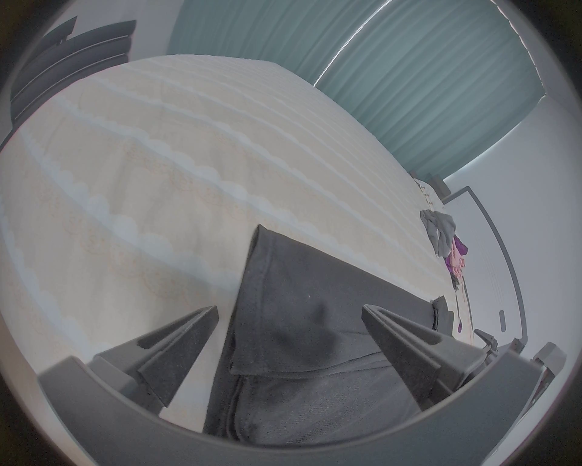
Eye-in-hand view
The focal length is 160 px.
What distance is pixel (332, 311) from the camera at? Answer in a sentence. Along the camera's viewing axis, pixel (332, 311) is 12.6 cm out.
For this image, determine the depth of pixel (279, 170). Answer in a sentence. The depth at pixel (279, 170) is 18.4 cm.
If I'm looking through this camera, how far away is pixel (381, 173)? Answer in a sentence. Seen from the camera, pixel (381, 173) lies at a depth of 46.8 cm.
